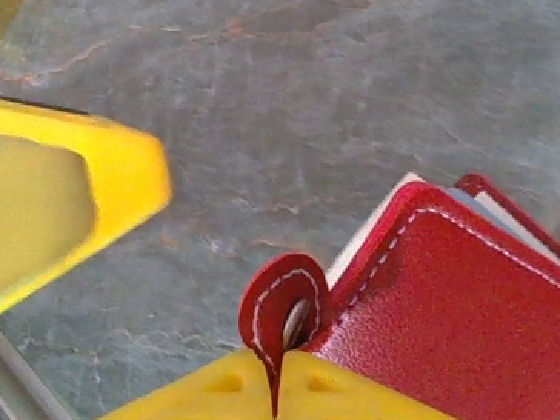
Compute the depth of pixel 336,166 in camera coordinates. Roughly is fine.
23 cm
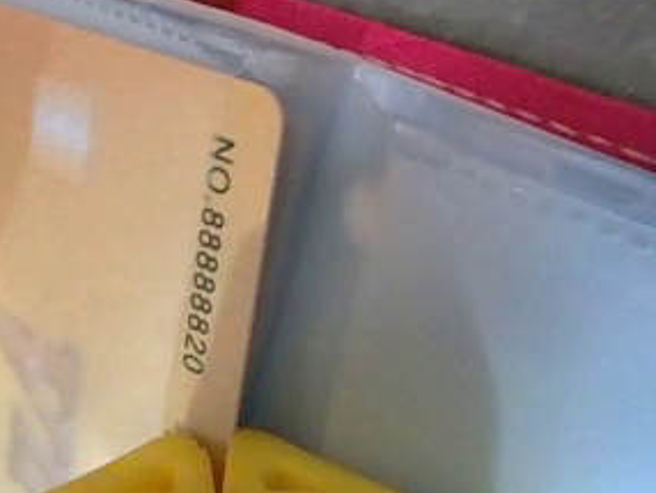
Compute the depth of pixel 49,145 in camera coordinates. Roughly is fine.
9 cm
